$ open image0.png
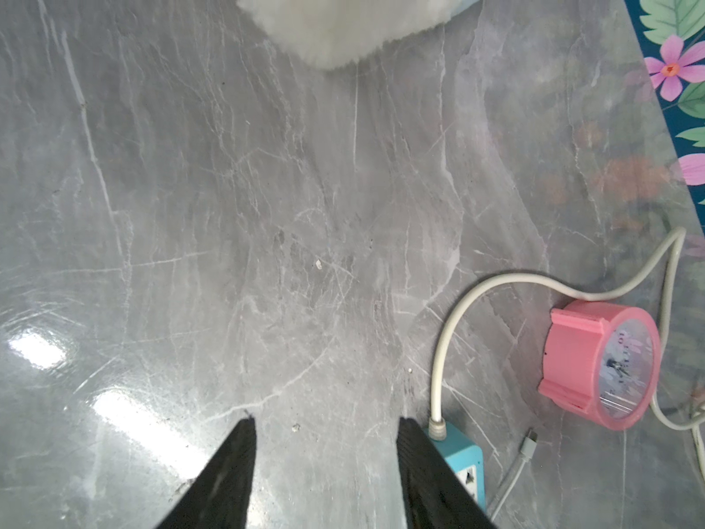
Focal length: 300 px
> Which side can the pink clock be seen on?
right
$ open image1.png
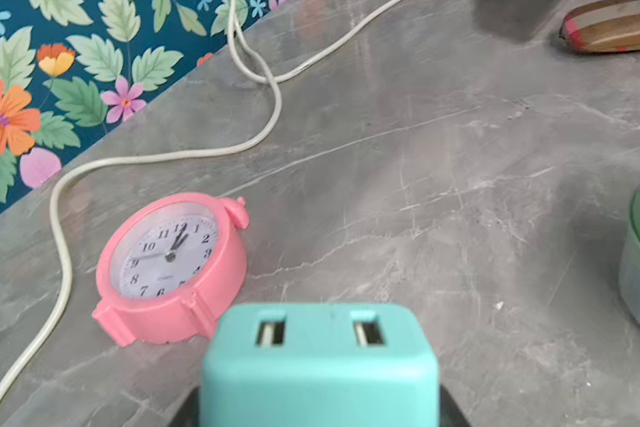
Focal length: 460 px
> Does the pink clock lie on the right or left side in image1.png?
left
